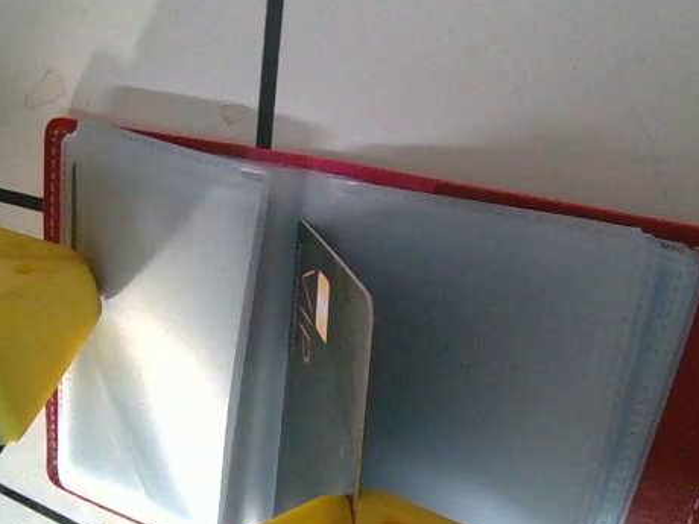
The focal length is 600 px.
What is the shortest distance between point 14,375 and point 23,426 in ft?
0.038

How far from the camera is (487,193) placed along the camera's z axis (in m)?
0.111

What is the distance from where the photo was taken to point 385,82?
11.6 cm

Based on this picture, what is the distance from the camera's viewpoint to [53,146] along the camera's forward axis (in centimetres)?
15.2

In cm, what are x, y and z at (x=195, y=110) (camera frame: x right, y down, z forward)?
(-3.4, -3.3, 13.5)

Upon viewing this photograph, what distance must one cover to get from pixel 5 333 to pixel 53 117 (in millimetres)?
64

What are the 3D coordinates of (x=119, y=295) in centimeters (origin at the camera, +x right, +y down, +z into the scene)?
(-5.4, 0.8, 14.0)

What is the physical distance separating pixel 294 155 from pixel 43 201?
0.258 ft

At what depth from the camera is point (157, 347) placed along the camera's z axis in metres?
0.138

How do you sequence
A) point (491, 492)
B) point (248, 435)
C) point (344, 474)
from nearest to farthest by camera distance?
point (344, 474), point (491, 492), point (248, 435)

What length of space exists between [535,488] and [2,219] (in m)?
0.154

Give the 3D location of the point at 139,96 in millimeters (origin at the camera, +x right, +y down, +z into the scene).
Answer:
(-49, -38, 140)

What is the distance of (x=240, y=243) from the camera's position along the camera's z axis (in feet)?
0.404

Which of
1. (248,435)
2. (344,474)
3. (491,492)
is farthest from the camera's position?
(248,435)

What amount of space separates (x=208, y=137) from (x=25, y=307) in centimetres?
5.2

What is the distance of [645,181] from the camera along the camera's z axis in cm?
10.1

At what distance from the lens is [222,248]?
0.125m

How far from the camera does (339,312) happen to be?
9.7 cm

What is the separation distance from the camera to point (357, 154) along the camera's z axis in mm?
121

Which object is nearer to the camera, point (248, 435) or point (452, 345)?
point (452, 345)

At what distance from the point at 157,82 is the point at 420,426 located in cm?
9.5

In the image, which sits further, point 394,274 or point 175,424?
point 175,424
